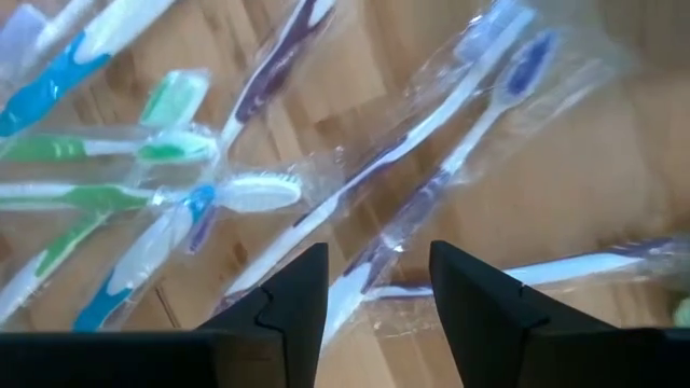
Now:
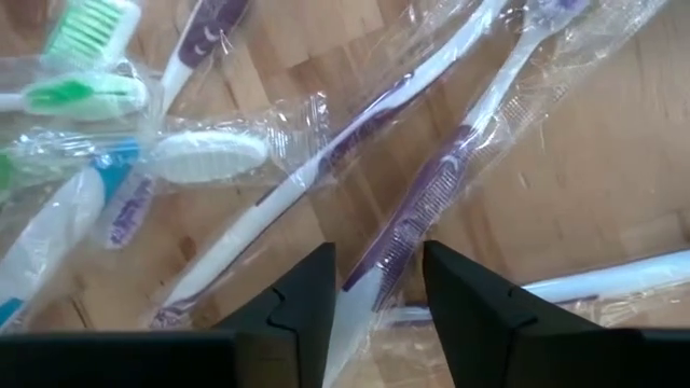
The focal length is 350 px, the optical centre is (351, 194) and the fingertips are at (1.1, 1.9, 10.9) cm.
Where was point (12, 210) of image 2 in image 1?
[119, 226]
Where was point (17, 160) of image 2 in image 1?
[126, 192]
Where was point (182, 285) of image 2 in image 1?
[239, 281]
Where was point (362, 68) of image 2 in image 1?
[370, 125]
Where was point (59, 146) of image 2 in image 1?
[159, 186]
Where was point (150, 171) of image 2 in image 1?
[218, 202]
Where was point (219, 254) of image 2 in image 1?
[265, 261]
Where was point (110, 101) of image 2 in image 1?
[194, 156]
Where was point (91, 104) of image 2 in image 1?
[182, 158]
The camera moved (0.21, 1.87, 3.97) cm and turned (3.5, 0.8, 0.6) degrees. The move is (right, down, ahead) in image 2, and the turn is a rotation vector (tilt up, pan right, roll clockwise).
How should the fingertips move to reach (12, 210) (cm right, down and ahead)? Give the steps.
In image 1: (119, 226)
Lens distortion: small
Corrected for the turn = (119, 226) rotated by (-3.5, -0.8, -0.6) degrees = (111, 251)
Shift in x = 111 - 12 = 99 px
Pixels from centre = 111 - 351 = -240 px
Depth = (focal length * move right - pixels from centre * move ahead) / shift = (350 * 0.21 - (-240) * 3.97) / 99 = (73.5 - (-952.8)) / 99 = 1026.3 / 99 = 10.4 cm
Right of the camera = (x - centre x) * depth / focal length = (12 - 351) * 10.4 / 350 = -10.1 cm
Down from the camera = (y - centre y) * depth / focal length = (210 - 194) * 10.4 / 350 = 0.5 cm
Offset = (right, down, depth) - fingertips = (-10.1, 0.5, 10.4) - (1.1, 1.9, 10.9) = (-11.2, -1.4, -0.5) cm
If I closed now, would that point be between the fingertips? no
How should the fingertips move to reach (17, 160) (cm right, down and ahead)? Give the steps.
In image 1: (126, 192)
Lens distortion: small
Corrected for the turn = (126, 192) rotated by (-3.5, -0.8, -0.6) degrees = (119, 216)
Shift in x = 119 - 17 = 102 px
Pixels from centre = 119 - 351 = -232 px
Depth = (focal length * move right - pixels from centre * move ahead) / shift = (350 * 0.21 - (-232) * 3.97) / 102 = (73.5 - (-921.04)) / 102 = 994.54 / 102 = 9.8 cm
Right of the camera = (x - centre x) * depth / focal length = (17 - 351) * 9.8 / 350 = -9.4 cm
Down from the camera = (y - centre y) * depth / focal length = (160 - 194) * 9.8 / 350 = -1.0 cm
Offset = (right, down, depth) - fingertips = (-9.4, -1.0, 9.8) - (1.1, 1.9, 10.9) = (-10.5, -2.9, -1.1) cm
If I closed now, would that point be between the fingertips? no
